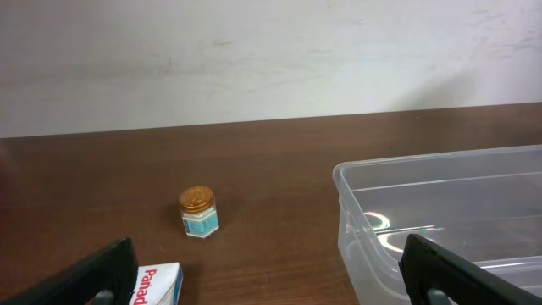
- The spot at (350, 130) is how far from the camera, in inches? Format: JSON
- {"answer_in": 22.3}
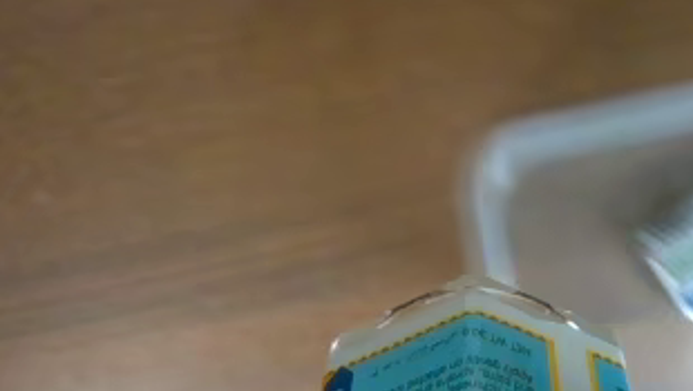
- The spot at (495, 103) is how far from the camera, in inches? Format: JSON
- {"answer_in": 12.9}
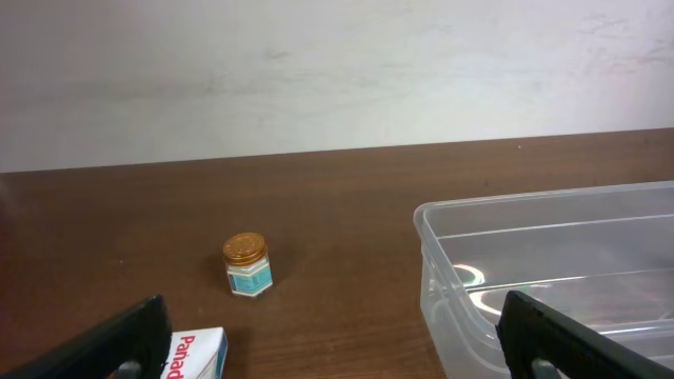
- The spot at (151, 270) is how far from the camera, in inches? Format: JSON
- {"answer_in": 14.3}
